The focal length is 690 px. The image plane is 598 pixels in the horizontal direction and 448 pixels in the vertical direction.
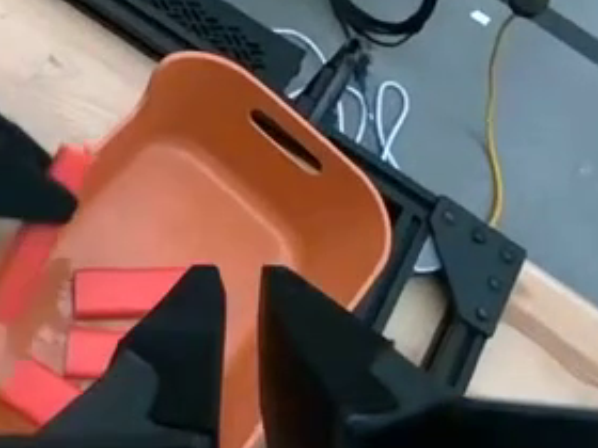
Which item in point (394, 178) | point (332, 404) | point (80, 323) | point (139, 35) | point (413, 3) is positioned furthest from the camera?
point (413, 3)

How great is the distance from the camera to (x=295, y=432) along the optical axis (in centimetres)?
8.7

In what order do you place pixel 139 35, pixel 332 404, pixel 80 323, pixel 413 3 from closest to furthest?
pixel 332 404 → pixel 80 323 → pixel 139 35 → pixel 413 3

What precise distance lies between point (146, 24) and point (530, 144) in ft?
4.515

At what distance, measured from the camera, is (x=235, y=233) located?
0.397 m

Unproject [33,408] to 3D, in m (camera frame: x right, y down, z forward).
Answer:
(-0.127, 0.089, 0.320)

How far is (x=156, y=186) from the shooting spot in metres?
0.387

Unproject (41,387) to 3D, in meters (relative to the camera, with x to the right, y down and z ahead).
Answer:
(-0.124, 0.079, 0.322)

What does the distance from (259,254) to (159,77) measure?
4.75 inches

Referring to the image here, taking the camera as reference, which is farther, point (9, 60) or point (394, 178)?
point (394, 178)

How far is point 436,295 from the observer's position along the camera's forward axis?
433 millimetres

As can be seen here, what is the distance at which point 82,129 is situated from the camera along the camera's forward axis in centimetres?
38.3

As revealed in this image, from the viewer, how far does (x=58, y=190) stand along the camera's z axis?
257mm

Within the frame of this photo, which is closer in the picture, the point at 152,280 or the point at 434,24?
the point at 152,280

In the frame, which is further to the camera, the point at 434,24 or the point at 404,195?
the point at 434,24

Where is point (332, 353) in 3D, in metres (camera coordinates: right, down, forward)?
(0.003, 0.015, 0.083)

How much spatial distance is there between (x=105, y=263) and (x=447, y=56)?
54.83 inches

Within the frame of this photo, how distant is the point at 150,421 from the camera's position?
0.216 ft

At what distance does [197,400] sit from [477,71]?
1668mm

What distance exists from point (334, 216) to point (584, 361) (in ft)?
0.637

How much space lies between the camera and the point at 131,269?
35.8 centimetres

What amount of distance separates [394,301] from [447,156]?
1.182 m

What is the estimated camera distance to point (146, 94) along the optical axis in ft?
1.108
